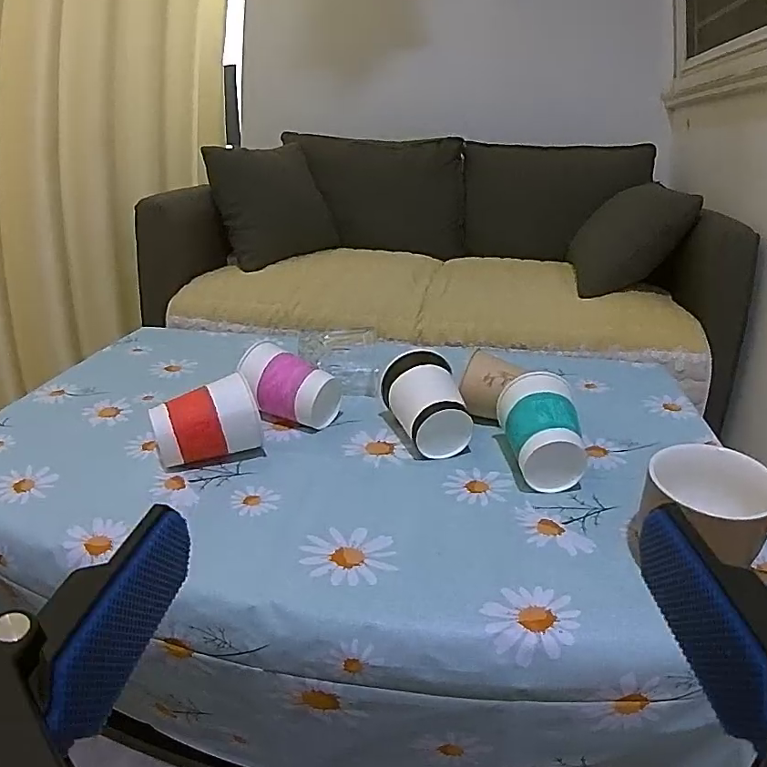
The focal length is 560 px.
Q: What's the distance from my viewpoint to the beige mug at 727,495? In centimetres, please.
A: It's about 34.0cm away.
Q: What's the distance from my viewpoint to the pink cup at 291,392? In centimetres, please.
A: It's about 52.7cm away.
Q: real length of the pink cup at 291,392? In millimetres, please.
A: About 111mm, I think.
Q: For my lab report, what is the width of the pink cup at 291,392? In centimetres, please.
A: About 6.5cm.
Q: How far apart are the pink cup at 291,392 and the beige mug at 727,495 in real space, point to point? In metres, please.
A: It's about 0.390m.
